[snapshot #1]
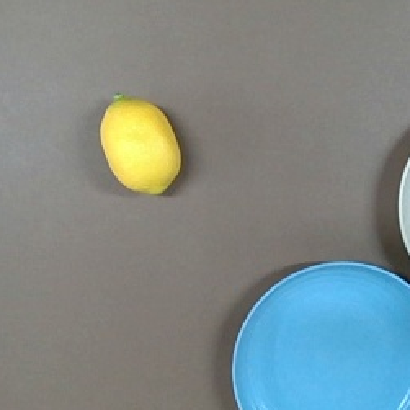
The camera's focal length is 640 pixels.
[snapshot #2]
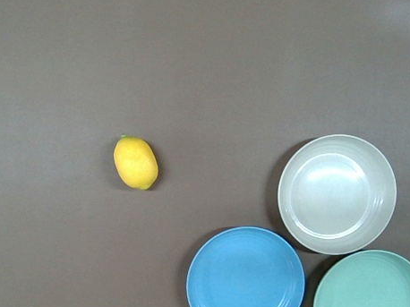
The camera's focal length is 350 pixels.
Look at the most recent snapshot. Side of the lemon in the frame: left.
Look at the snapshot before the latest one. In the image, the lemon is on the left.
